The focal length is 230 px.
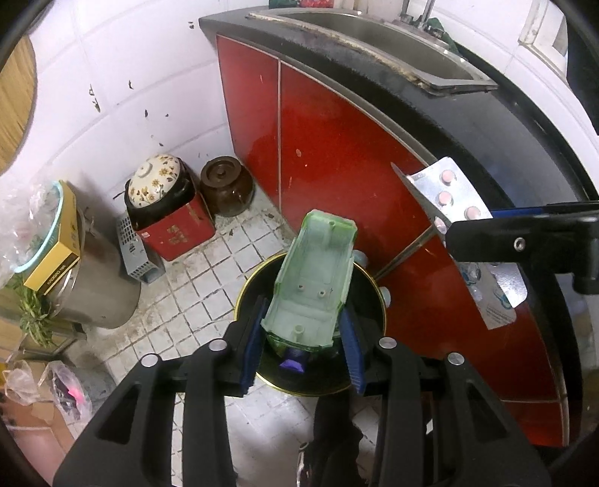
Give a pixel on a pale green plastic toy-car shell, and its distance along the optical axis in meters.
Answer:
(315,285), 0.115 meters

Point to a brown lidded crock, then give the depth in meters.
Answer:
(226, 187), 0.815 meters

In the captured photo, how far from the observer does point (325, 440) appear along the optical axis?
0.467 m

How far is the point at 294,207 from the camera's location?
0.693 m

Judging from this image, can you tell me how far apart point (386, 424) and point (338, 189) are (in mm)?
420

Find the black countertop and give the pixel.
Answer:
(518, 123)

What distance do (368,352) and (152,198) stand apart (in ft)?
2.499

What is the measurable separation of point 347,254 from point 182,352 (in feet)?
2.849

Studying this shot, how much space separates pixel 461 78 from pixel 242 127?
26.49 inches

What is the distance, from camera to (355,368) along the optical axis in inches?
2.95

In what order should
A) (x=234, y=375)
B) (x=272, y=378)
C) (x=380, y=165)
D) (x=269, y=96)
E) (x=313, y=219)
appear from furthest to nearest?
(x=269, y=96) → (x=272, y=378) → (x=380, y=165) → (x=313, y=219) → (x=234, y=375)

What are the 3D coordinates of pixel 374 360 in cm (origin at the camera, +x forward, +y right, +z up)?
(7.3, 2.7, -4.2)

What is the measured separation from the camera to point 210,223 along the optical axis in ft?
2.877

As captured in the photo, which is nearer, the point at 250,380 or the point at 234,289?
the point at 250,380

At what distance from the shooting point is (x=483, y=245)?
74 millimetres

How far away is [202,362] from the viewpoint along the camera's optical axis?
6.5 cm

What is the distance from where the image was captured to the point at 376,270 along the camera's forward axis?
0.463 m

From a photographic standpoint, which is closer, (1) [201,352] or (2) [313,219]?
(1) [201,352]

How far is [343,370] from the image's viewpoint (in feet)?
1.243

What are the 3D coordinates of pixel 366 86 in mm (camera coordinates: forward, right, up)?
(199, 72, 167)

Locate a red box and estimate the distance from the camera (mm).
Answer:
[175,232], 754 mm

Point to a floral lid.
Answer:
[157,183]

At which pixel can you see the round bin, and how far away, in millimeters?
[375, 300], 381 millimeters
